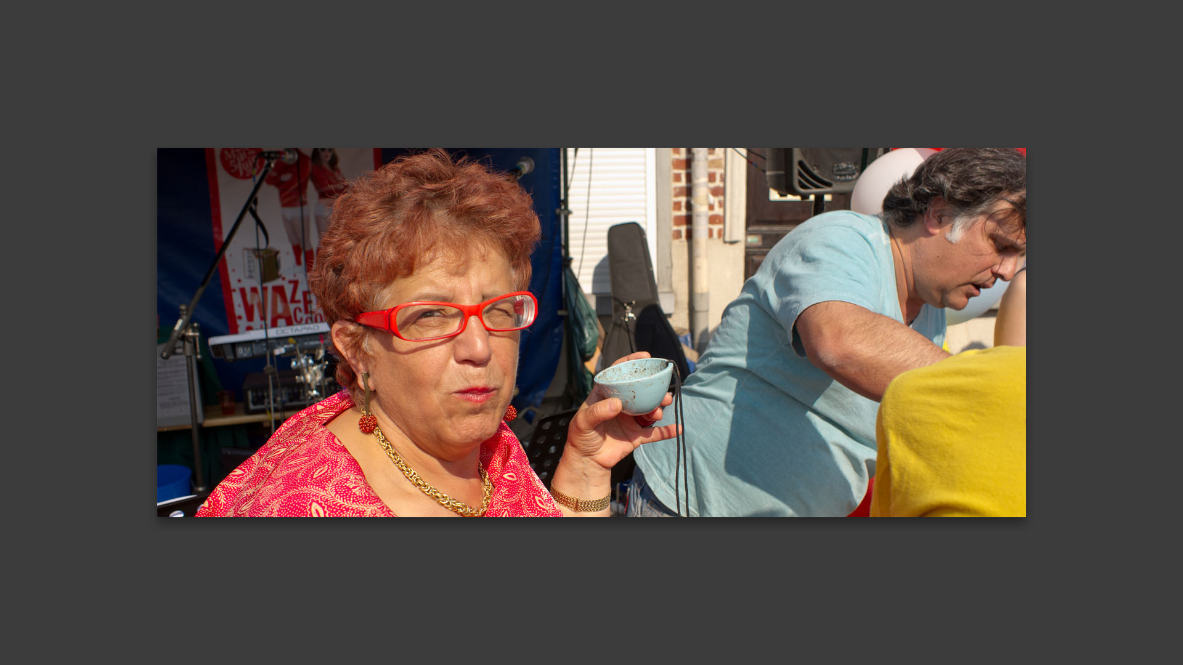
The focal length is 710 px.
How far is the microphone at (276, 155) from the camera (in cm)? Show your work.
Edge pixels: (258, 157), (298, 156)
Physical size across the view ≈ 19.4 cm
Apparent size = √((298 - 258)² + (157 - 156)²) = 40 px
Distance from the camera = focal length × physical size / apparent size = 710 × 19.4 / 40 = 344.3 cm
